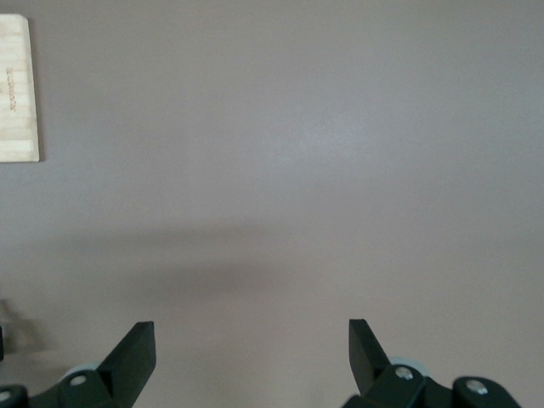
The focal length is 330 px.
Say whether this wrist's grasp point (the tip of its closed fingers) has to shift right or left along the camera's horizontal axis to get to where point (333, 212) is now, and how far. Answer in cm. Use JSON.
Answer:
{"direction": "right", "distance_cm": 11.6}

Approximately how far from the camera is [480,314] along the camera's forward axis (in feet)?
1.972

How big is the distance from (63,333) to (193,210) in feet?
1.105

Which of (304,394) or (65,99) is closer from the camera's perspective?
(65,99)

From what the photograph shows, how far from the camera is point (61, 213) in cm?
58.4

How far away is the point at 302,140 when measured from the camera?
57.4cm

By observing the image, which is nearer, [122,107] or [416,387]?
[416,387]

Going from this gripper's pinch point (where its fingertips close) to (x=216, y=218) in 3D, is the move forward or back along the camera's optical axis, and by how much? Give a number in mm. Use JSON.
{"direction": "forward", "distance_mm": 421}

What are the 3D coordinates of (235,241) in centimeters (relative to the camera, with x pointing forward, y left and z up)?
(58.9, 6.8, -6.5)

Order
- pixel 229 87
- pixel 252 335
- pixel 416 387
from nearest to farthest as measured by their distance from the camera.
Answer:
pixel 416 387 < pixel 229 87 < pixel 252 335

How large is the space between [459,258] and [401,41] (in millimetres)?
398

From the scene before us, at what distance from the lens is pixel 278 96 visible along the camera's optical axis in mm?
567

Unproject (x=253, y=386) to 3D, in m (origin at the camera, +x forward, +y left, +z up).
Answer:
(0.613, 0.038, -0.339)

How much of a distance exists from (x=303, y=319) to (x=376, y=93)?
42.3 cm

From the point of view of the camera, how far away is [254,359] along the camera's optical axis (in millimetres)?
608

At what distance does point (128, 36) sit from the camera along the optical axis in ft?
1.831

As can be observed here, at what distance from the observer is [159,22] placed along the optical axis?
556mm

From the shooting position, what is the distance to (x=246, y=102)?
568 mm

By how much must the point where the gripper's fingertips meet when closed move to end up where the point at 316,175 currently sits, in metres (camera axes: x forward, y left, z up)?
(0.415, -0.085, 0.112)

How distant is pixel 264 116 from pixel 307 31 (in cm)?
15.9

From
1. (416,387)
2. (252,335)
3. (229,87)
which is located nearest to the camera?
(416,387)

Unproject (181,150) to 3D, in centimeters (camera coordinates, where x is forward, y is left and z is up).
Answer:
(57.5, 16.2, 9.5)

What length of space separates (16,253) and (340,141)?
615mm

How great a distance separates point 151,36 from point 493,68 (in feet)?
1.939

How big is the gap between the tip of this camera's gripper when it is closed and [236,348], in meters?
0.491

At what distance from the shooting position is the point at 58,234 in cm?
58.7
